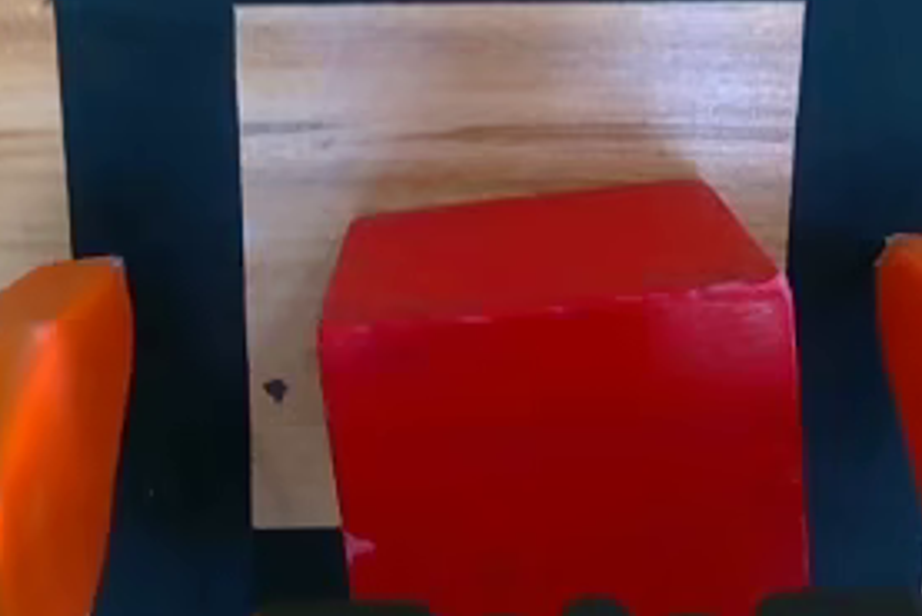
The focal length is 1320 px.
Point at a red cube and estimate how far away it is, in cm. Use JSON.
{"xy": [557, 394], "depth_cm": 11.5}
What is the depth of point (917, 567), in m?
0.158
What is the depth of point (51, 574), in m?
0.116
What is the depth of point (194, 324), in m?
0.153
